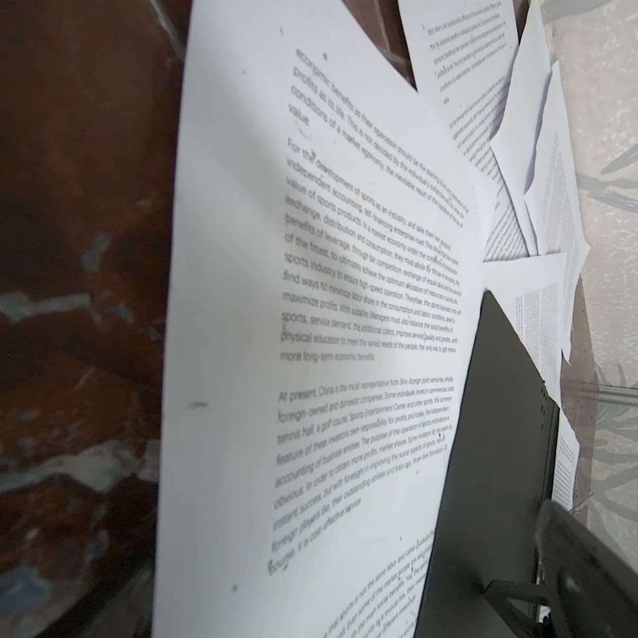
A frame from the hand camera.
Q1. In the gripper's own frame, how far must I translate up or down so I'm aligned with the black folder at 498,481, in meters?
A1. down 0.153

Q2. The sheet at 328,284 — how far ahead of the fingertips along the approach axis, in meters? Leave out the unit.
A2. 0.064

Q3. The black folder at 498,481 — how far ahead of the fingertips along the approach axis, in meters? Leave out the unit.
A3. 0.140

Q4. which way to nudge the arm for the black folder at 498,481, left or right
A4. right

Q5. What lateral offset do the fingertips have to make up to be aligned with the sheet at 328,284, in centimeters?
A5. left 1.4

